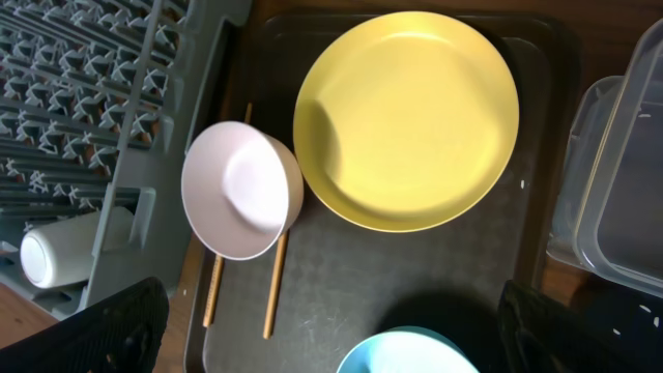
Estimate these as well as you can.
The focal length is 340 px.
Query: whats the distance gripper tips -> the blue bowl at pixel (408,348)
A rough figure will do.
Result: Roughly 8in
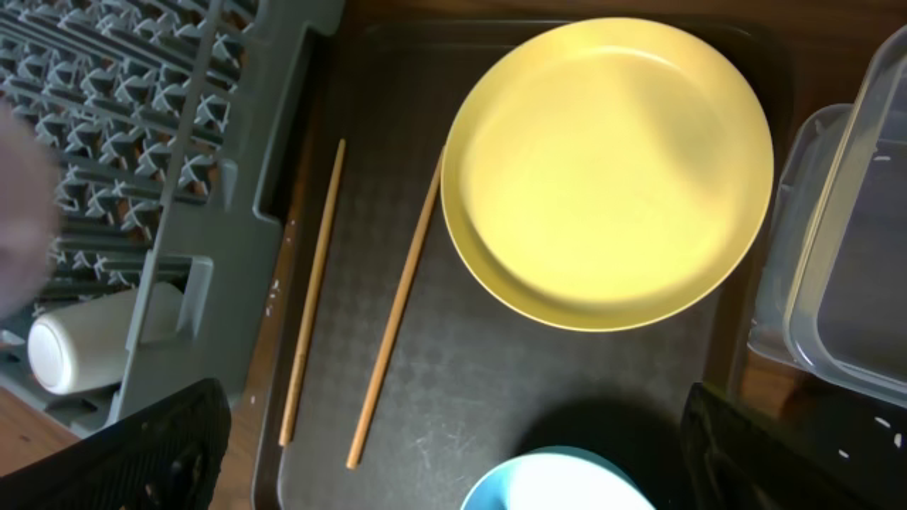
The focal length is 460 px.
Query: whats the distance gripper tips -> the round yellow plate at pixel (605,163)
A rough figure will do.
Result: Roughly 9in
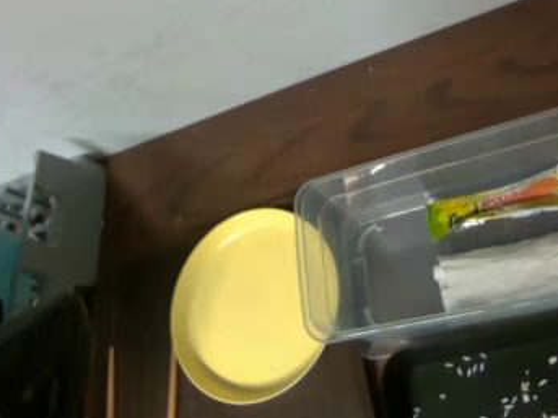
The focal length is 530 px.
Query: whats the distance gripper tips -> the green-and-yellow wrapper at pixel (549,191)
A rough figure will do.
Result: Roughly 15in
